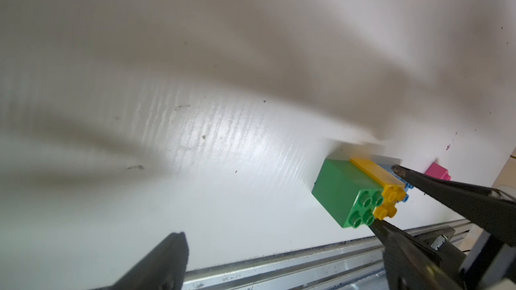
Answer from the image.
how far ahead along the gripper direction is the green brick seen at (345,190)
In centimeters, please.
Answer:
roughly 6.0cm
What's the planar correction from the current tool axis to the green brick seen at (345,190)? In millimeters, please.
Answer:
43mm to the right, 28mm down
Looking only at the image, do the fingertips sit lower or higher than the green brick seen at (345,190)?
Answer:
lower
